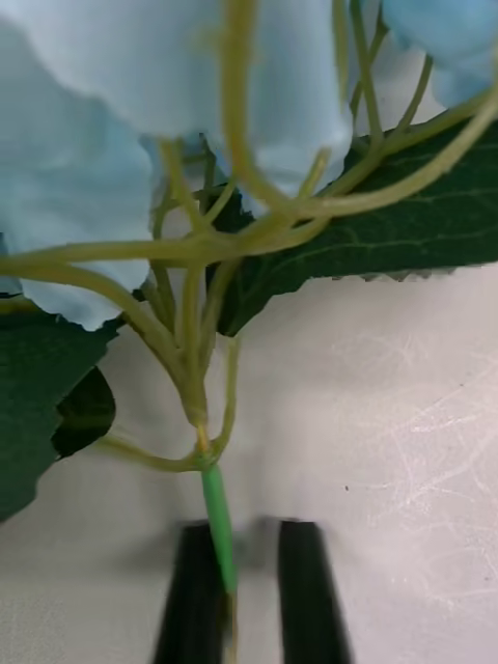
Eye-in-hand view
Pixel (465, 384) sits 9.3 centimetres from the camera.
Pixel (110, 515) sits 9.8 centimetres from the camera.
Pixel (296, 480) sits 9.6 centimetres from the camera.
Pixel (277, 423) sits 9.5 centimetres from the camera.
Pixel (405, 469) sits 9.6 centimetres from the camera.
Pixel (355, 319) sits 9.2 centimetres from the camera.
